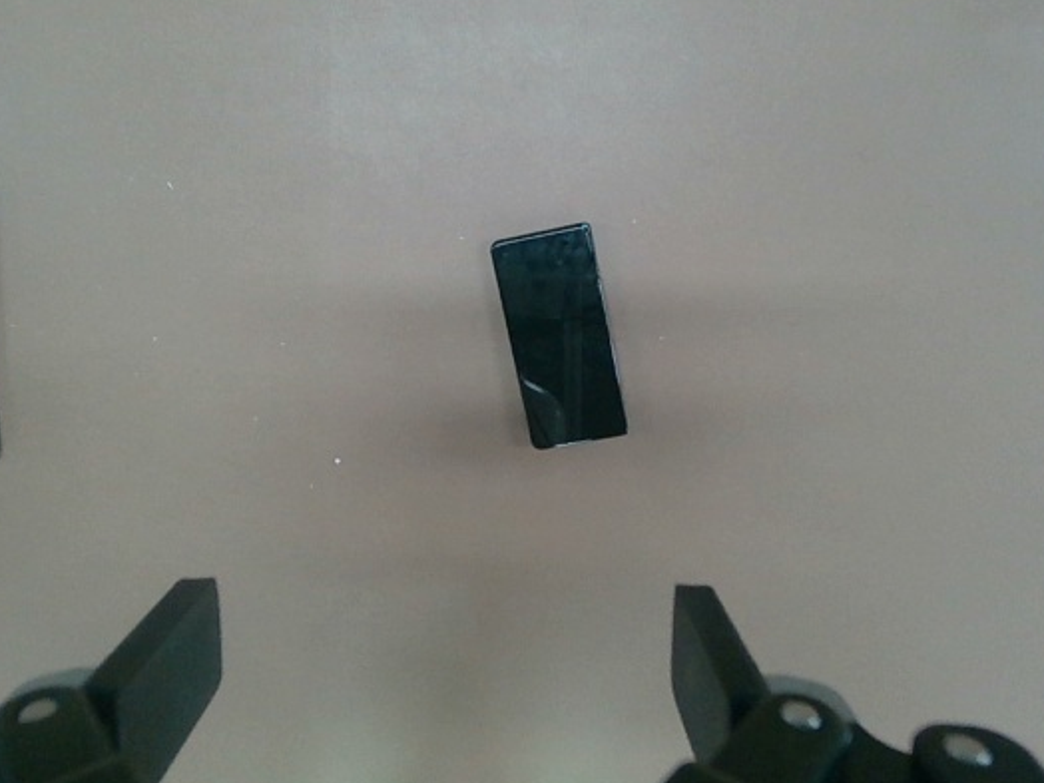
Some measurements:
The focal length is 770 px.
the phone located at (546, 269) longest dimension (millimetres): 155
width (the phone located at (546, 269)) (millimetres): 71
